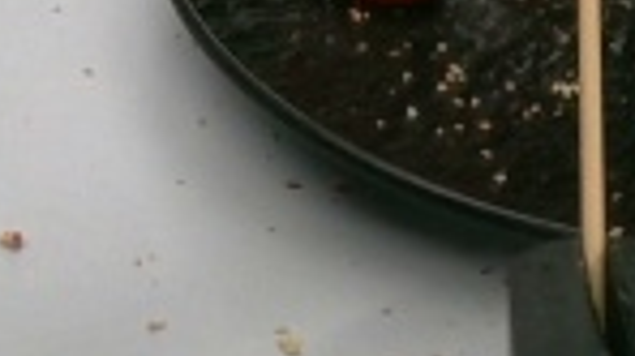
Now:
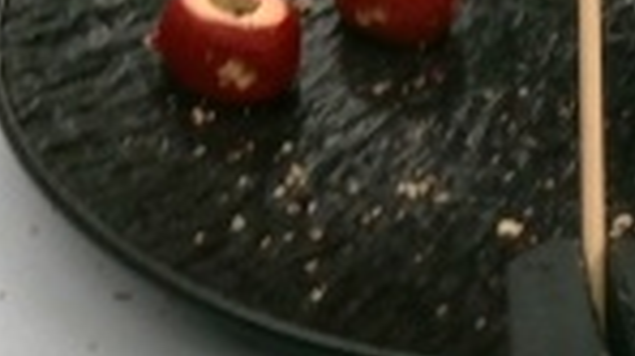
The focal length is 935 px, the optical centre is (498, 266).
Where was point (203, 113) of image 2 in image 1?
[360, 13]
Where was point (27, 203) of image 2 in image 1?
[193, 98]
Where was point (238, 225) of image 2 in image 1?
[411, 114]
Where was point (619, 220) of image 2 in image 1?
out of view
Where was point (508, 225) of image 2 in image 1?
out of view
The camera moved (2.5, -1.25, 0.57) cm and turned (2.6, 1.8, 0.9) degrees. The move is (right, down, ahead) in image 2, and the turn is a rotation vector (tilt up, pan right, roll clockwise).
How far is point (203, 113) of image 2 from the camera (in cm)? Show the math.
Match in image 1: (360, 13)
Lens distortion: small
Without the rotation = (360, 13) rotated by (-2.6, -1.8, -0.9) degrees = (328, 59)
Shift in x = 328 − 203 = 125 px
Pixels from centre = 328 − 498 = -170 px
Depth = (focal length × move right − pixels from centre × move ahead) ÷ shift = (935 × 2.5 − (-170) × 0.57) ÷ 125 = (2337.5 − (-96.9)) ÷ 125 = 2434.4 ÷ 125 = 19.5 cm
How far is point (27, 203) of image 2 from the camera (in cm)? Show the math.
Match in image 1: (193, 98)
Lens distortion: small
Without the rotation = (193, 98) rotated by (-2.6, -1.8, -0.9) degrees = (160, 145)
Shift in x = 160 − 27 = 133 px
Pixels from centre = 160 − 498 = -338 px
Depth = (focal length × move right − pixels from centre × move ahead) ÷ shift = (935 × 2.5 − (-338) × 0.57) ÷ 133 = (2337.5 − (-192.66)) ÷ 133 = 2530.16 ÷ 133 = 19.0 cm
